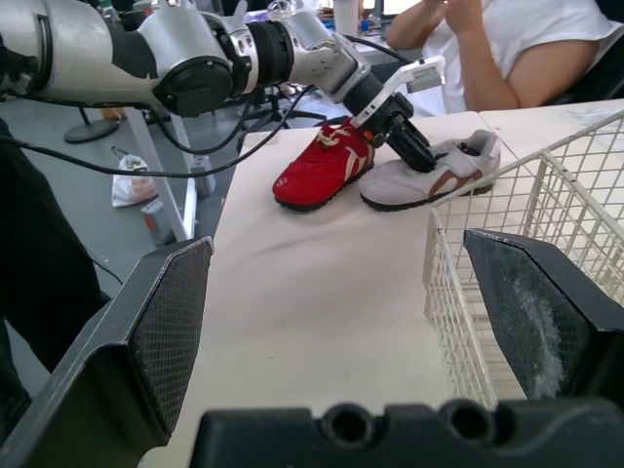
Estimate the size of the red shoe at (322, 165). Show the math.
Physical size ≈ 13.3 cm
Opposite edges: (276, 201), (362, 135)
Size in the image = √((362 - 276)² + (201 - 135)²) = 108 px
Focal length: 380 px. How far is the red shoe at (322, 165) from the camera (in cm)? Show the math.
Depth = focal length × physical size / size in the image = 380 × 13.3 / 108 = 46.8 cm
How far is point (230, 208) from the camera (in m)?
0.48
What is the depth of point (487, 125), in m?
0.58
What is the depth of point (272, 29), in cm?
35.5
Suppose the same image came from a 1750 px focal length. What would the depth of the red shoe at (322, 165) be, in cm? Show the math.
Depth = focal length × physical size / size in the image = 1750 × 13.3 / 108 = 215.5 cm
